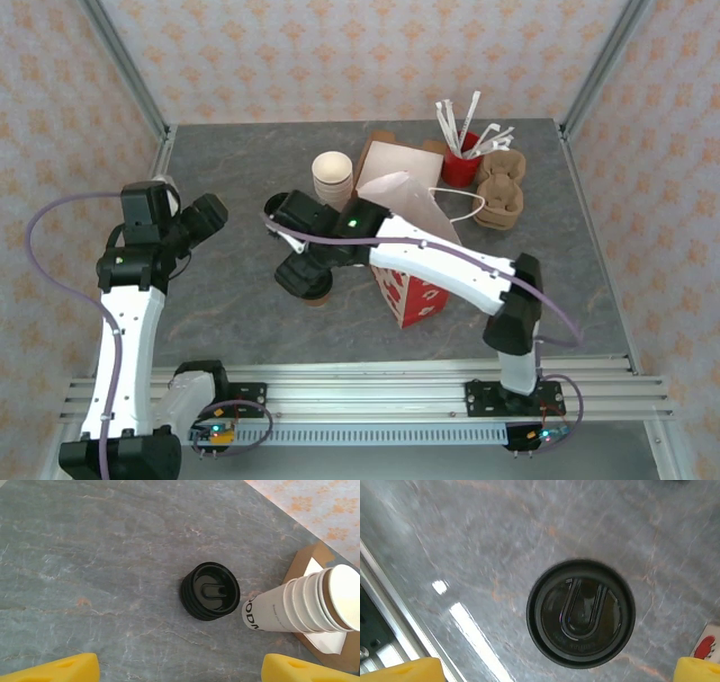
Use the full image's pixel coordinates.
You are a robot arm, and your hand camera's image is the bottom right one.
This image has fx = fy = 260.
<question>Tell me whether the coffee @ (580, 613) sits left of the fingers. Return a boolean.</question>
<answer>false</answer>
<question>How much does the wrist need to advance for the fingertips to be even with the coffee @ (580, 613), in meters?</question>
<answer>0.094</answer>
